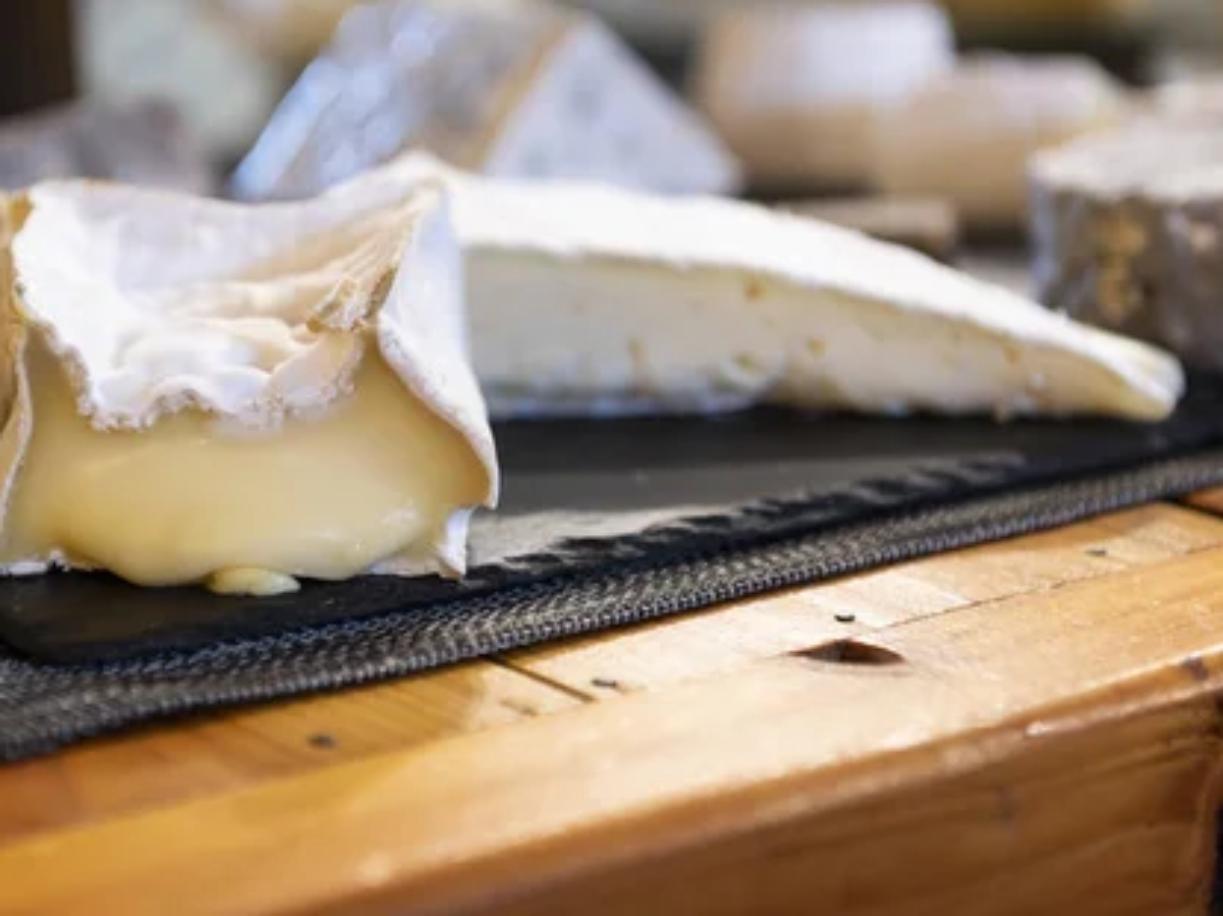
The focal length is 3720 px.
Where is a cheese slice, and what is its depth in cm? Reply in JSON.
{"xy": [758, 316], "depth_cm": 56.8}
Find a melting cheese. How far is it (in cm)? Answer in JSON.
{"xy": [237, 487], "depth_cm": 48.7}
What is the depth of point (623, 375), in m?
0.574
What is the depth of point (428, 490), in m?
0.496
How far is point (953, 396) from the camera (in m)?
0.572
